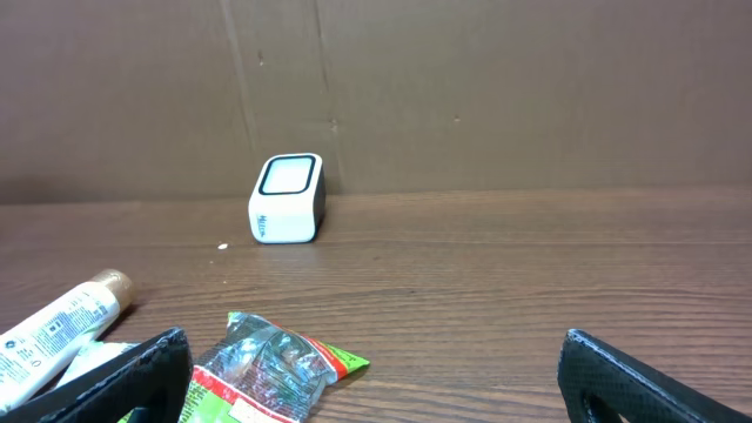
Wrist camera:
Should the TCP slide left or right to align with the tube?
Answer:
I'm going with left.
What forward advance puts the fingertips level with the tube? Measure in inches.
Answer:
6.9 inches or so.
